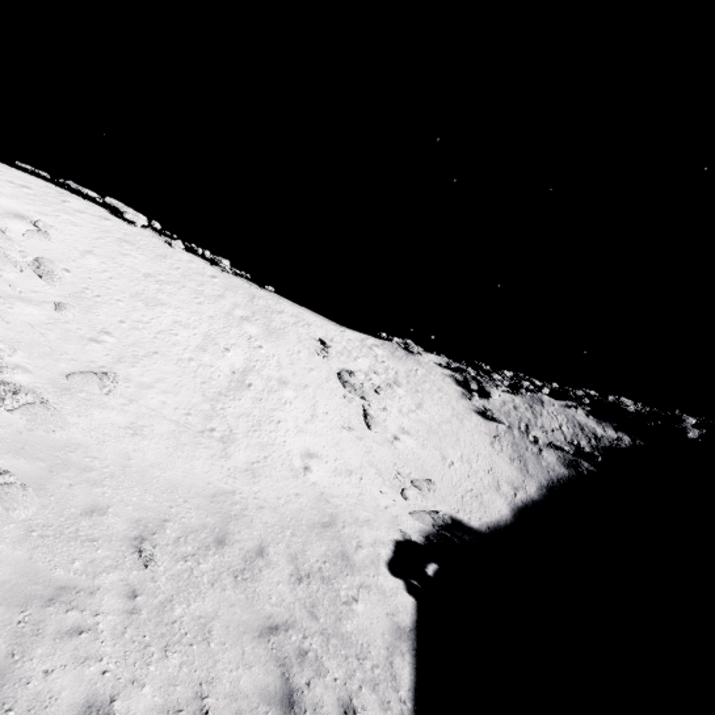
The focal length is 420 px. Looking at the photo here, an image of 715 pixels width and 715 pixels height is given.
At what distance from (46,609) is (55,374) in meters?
8.30

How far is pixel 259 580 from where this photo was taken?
936cm

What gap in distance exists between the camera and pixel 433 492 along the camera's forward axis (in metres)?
21.4

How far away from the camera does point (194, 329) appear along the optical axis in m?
21.1

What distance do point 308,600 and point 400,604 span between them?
3214 millimetres

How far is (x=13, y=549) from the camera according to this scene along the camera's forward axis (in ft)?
20.6

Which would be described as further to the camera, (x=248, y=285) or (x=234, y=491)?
(x=248, y=285)

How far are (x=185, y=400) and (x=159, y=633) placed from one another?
406 inches

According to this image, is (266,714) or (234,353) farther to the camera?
(234,353)

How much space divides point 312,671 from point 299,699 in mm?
849

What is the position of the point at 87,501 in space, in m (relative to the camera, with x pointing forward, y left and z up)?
(8.27, 5.62, -3.01)

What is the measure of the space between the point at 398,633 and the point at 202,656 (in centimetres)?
542

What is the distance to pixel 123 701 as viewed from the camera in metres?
5.00

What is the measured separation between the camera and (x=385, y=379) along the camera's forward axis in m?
31.4

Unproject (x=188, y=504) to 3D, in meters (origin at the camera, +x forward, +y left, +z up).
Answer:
(10.40, 4.37, -3.80)

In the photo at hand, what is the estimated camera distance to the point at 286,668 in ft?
23.5

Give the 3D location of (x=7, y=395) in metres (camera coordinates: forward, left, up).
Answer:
(9.39, 8.26, -0.91)

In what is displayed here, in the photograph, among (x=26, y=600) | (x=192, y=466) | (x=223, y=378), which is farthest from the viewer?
(x=223, y=378)

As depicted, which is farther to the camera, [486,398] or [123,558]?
[486,398]

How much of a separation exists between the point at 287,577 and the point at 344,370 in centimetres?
1973

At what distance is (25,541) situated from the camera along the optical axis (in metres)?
6.58

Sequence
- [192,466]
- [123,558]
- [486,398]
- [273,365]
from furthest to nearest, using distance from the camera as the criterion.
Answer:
[486,398]
[273,365]
[192,466]
[123,558]

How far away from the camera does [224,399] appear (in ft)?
58.8
